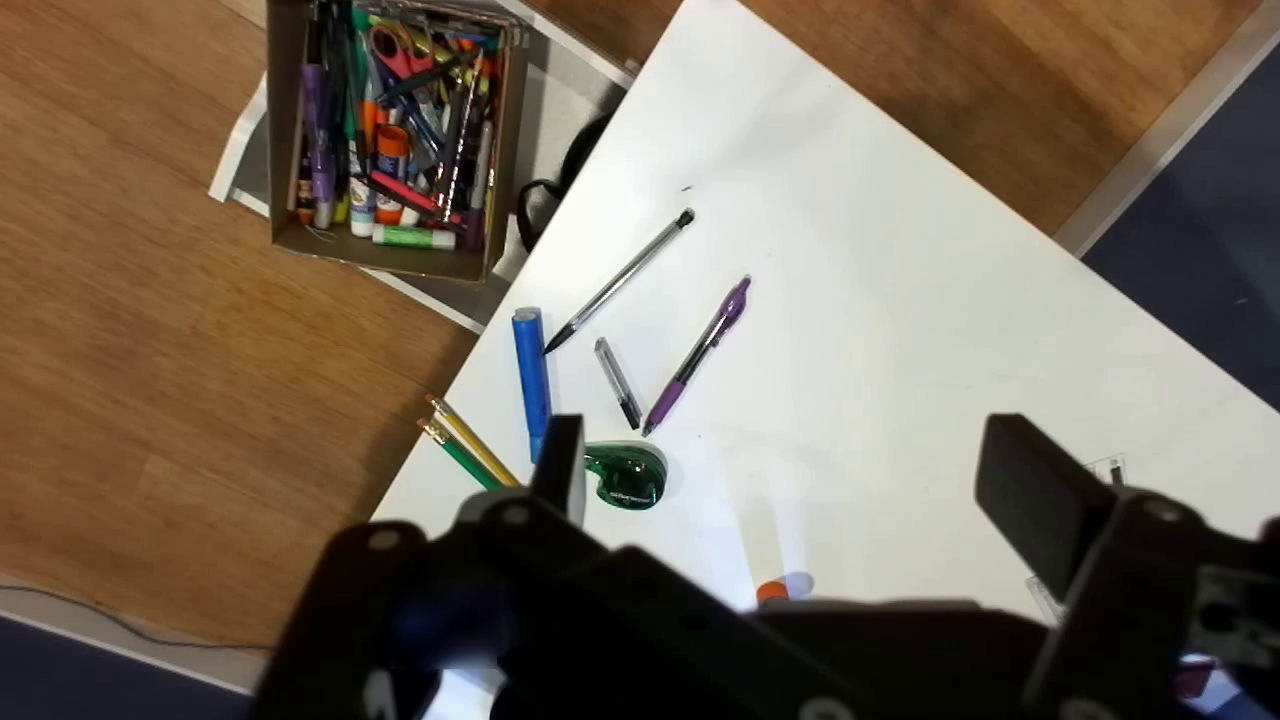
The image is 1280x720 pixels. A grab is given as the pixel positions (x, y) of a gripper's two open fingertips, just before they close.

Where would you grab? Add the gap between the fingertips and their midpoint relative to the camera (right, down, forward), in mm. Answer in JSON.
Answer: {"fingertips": [[508, 368], [562, 365]], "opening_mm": 39, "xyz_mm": [-79, 1, 524]}

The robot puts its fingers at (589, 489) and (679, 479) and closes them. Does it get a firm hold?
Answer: Yes

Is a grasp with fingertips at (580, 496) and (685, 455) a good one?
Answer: Yes

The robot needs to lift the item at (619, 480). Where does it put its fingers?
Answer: [[586, 472], [680, 477]]

